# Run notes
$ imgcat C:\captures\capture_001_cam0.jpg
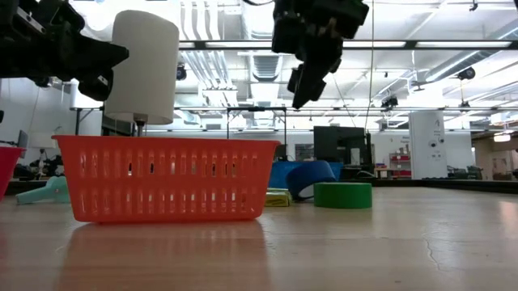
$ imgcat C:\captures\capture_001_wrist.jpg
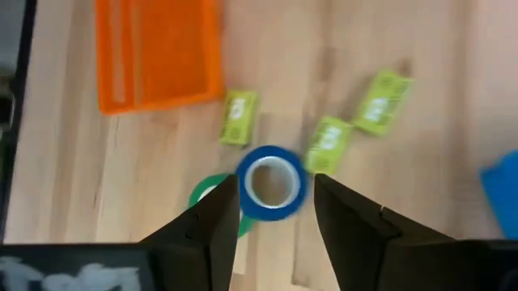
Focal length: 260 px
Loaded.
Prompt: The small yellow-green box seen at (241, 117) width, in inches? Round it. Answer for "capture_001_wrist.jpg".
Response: 1 inch

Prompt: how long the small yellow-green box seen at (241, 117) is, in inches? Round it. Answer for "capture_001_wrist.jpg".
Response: 2 inches

